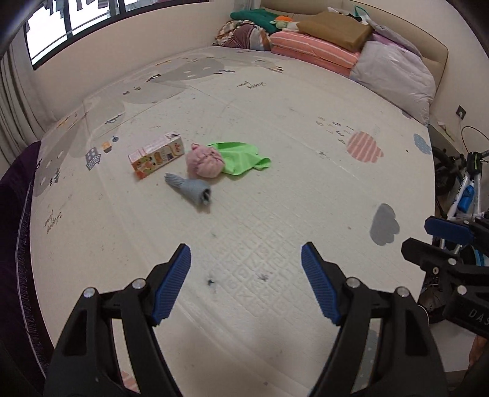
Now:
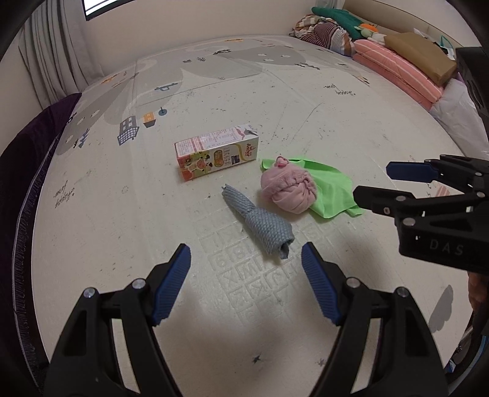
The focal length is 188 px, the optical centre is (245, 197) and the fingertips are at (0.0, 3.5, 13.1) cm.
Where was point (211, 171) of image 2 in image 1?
[156, 168]
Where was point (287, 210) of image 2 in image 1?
[206, 176]
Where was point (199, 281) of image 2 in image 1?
[159, 237]
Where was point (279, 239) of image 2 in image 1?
[199, 191]
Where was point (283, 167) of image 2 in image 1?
[195, 149]
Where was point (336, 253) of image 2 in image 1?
[250, 196]
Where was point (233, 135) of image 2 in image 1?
[164, 140]
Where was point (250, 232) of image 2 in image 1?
[185, 196]
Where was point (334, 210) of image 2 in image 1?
[243, 169]
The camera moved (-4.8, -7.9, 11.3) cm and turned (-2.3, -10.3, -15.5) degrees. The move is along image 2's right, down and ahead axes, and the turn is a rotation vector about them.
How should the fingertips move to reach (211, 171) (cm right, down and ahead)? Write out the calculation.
Same point in image 1: (156, 168)
Lens distortion: too large to triangulate
Depth: about 28.2 cm
Right of the camera: about -5.2 cm
Down from the camera: about -4.1 cm
Offset = (right, down, depth) - fingertips = (-5.2, -4.1, 28.2) - (0.0, 3.5, 13.1) = (-5.2, -7.6, 15.1) cm
Between the fingers? no
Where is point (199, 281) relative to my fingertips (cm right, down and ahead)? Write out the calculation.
Same point in image 1: (159, 237)
Lens distortion: too large to triangulate
Depth: about 20.1 cm
Right of the camera: about -5.4 cm
Down from the camera: about 9.9 cm
Offset = (right, down, depth) - fingertips = (-5.4, 9.9, 20.1) - (0.0, 3.5, 13.1) = (-5.4, 6.4, 7.0) cm
Between the fingers? no
